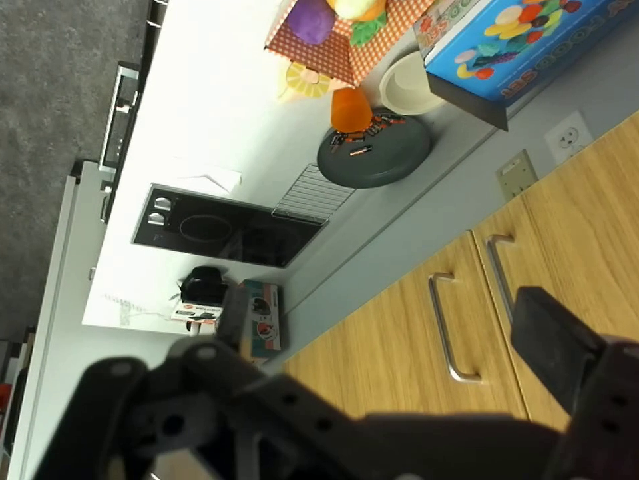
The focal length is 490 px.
what is distance of the wooden cabinet at 589,259 to the camera
=> 39.3 centimeters
What's the depth to point 448,377?
=> 46.8 centimeters
i need the depth for point 212,171
=> 120.0 centimeters
Depth to point 36,407, please.
=> 165.6 centimeters
Can you measure point 403,212 to the wooden cabinet at 589,259?
=> 78.8 centimeters
What's the spatial distance between point 170,145 and point 448,377?
=> 85.7 centimeters
Depth estimate for point 170,145, please.
=> 110.0 centimeters
